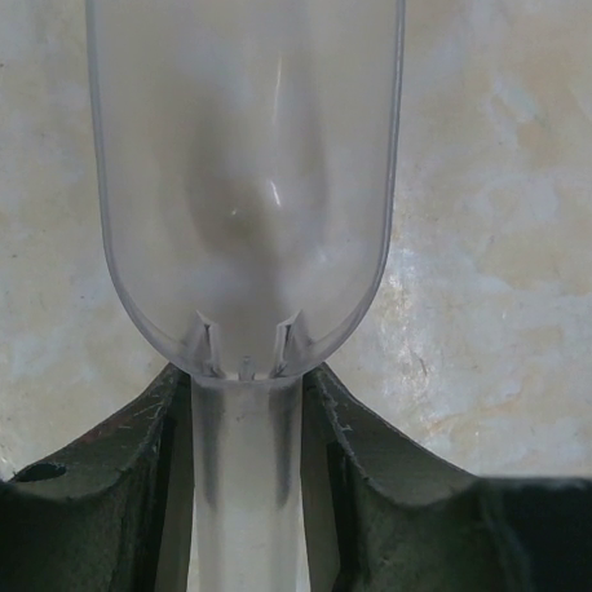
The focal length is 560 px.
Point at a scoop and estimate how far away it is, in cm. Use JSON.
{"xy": [244, 58], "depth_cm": 14.7}
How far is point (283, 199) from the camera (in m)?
0.153
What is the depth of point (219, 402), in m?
0.160
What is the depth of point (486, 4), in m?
0.145
